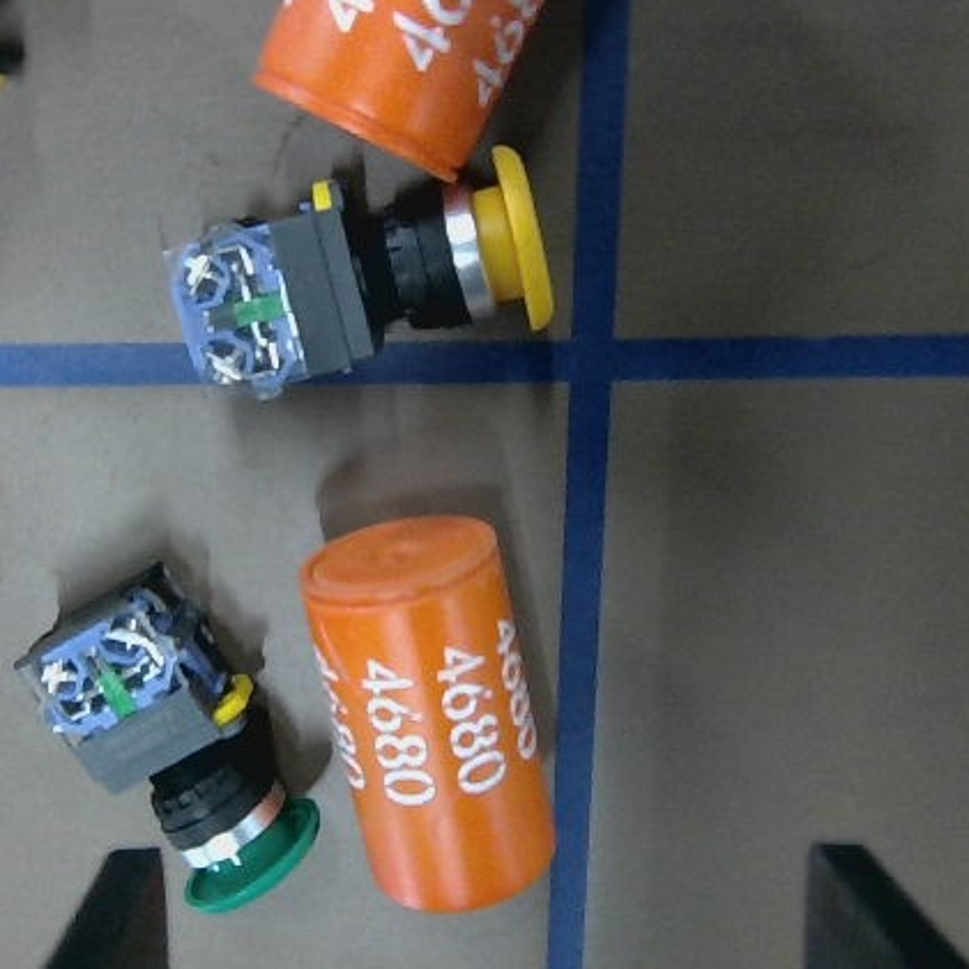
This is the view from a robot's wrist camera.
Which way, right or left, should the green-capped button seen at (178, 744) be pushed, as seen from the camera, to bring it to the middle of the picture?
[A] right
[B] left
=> A
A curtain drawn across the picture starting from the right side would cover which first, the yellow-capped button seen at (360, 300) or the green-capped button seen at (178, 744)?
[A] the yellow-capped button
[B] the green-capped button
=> A
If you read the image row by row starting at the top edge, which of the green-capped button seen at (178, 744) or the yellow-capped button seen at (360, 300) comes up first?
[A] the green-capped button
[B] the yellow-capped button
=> B
